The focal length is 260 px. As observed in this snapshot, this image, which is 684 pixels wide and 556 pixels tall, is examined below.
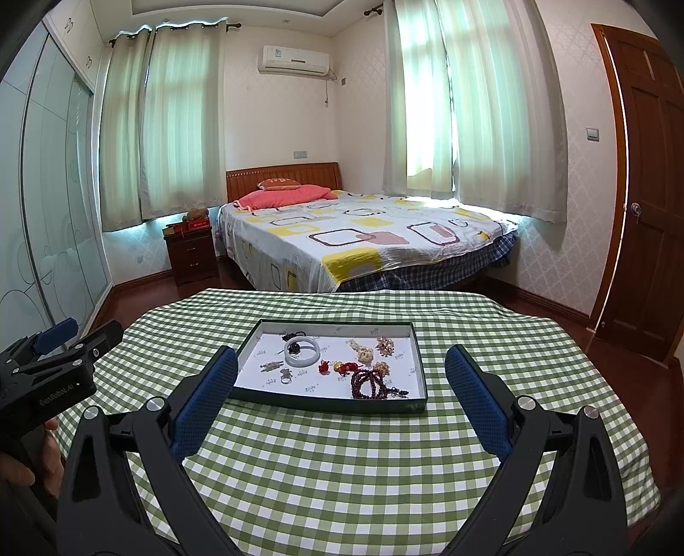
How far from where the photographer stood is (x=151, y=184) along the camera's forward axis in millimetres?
1870

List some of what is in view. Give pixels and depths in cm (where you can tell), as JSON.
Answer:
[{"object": "nightstand", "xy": [190, 252], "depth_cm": 207.9}, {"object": "white jade bangle", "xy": [302, 351]}, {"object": "dark red bead bracelet", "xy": [368, 384]}, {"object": "wooden door", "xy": [646, 193]}, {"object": "shallow dark green tray", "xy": [337, 402], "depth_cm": 35.0}, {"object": "green checked cloth", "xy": [342, 471], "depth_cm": 26.8}]

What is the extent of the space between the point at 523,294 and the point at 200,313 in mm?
1913

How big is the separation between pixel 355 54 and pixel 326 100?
718 mm

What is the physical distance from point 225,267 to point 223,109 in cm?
167.5

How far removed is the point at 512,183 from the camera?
1364 mm

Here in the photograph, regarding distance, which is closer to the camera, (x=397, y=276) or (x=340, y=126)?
(x=397, y=276)

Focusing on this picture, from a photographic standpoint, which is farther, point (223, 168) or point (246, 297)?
point (223, 168)

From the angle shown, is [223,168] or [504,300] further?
[223,168]

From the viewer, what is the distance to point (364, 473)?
263 millimetres

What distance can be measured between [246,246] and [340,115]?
7.245 feet

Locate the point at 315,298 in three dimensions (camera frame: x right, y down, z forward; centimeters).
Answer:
(-7.4, 6.4, 74.0)

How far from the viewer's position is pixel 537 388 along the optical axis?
0.342 m

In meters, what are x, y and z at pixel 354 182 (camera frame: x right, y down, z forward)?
(0.144, -1.073, 2.901)

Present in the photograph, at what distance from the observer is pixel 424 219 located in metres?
1.415

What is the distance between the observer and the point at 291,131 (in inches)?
104.71

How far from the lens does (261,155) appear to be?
256.2cm

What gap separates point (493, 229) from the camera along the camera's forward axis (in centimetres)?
137.0
